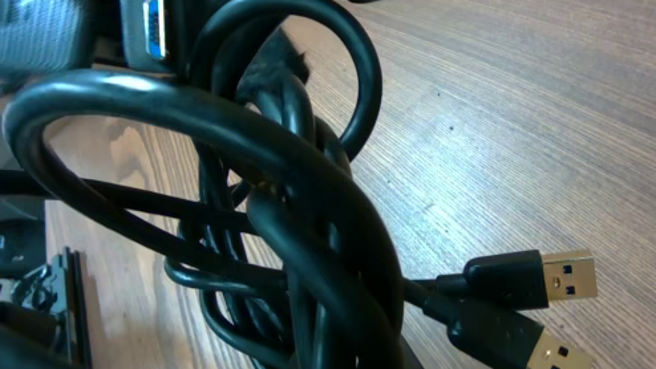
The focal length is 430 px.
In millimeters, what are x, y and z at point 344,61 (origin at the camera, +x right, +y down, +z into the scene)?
(21, -148, 523)

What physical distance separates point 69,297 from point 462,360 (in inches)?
17.57

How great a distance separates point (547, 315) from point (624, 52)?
9.02 inches

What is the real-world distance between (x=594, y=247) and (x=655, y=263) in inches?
1.36

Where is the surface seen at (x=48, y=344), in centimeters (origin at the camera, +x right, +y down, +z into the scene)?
(-29.0, 16.7, 46.3)

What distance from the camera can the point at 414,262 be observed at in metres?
0.329

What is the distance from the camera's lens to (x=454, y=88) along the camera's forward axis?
0.407 meters

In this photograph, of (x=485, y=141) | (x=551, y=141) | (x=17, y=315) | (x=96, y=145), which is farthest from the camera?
(x=96, y=145)

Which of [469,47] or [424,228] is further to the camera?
[469,47]

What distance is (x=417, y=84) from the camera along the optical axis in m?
0.438

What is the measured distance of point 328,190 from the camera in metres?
0.066

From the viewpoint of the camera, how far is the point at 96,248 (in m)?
0.576

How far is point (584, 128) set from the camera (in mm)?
317

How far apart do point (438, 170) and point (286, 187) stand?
31.6 centimetres

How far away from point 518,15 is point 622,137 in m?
0.181

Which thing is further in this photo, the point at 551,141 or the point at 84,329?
the point at 84,329

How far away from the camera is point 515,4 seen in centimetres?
42.7

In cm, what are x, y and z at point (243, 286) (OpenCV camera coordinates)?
(-2.6, 3.1, 13.5)

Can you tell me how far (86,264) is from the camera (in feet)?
1.859

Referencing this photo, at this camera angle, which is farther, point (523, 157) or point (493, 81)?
point (493, 81)

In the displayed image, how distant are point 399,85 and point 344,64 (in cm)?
9.7

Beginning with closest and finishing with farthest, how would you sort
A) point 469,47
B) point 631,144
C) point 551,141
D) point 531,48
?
1. point 631,144
2. point 551,141
3. point 531,48
4. point 469,47

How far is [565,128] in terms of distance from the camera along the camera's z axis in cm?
32.6
